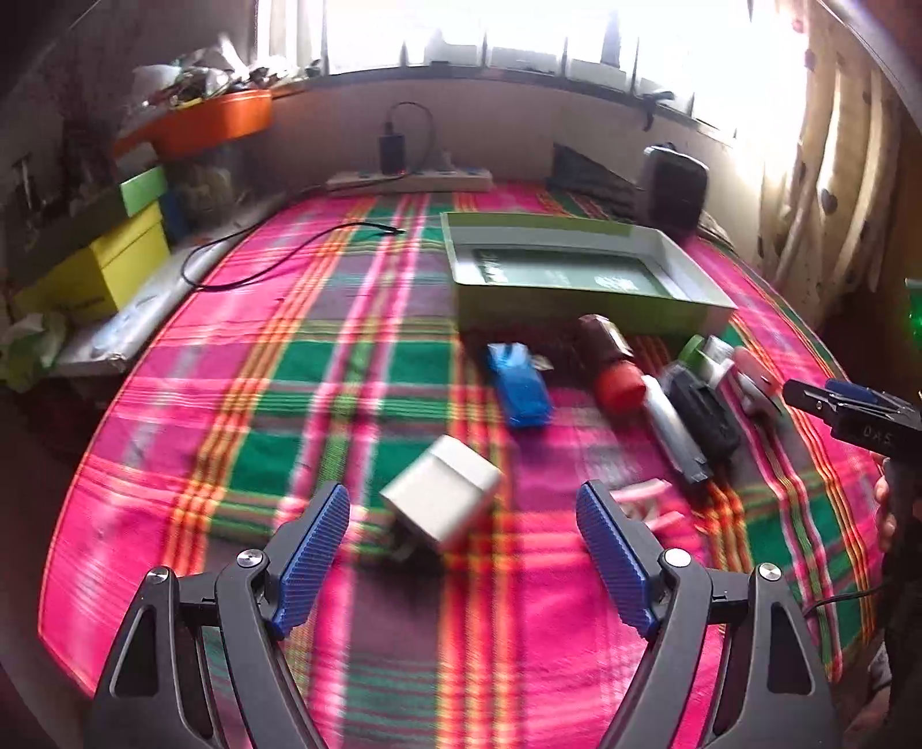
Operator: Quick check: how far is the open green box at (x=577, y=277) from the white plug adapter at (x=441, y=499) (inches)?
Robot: 9.7 inches
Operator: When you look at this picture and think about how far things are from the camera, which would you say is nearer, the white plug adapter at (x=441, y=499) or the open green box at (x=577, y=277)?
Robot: the white plug adapter
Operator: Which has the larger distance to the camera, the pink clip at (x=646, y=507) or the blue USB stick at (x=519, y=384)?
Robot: the blue USB stick
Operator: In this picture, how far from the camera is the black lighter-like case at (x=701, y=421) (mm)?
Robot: 168 millimeters
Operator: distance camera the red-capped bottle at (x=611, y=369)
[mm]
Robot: 181 millimeters
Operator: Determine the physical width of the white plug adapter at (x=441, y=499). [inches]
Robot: 1.7 inches
